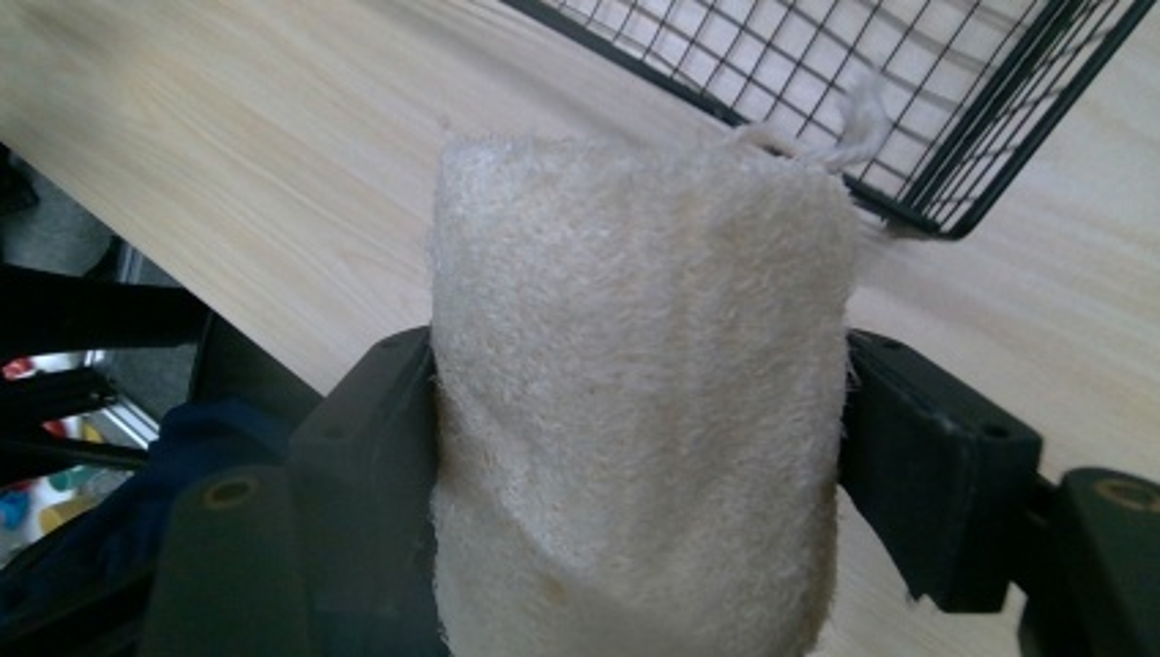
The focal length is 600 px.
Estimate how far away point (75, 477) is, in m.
1.330
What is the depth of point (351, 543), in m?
0.068
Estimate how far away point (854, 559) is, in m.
0.222
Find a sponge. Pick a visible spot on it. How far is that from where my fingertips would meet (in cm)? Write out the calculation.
Where the fingertips would meet: at (626, 362), depth ≈ 11.2 cm
Sponge: at (636, 411), depth ≈ 7.1 cm
Ahead = object depth - fingertip depth = 7.1 - 11.2 = -4.1 cm
Right of the fingertips ≈ -0.2 cm
Down from the fingertips ≈ 0.4 cm
Straight-line distance = √(ahead² + right² + down²) = √((-4.1)² + (-0.2)² + 0.4²) = 4.1 cm
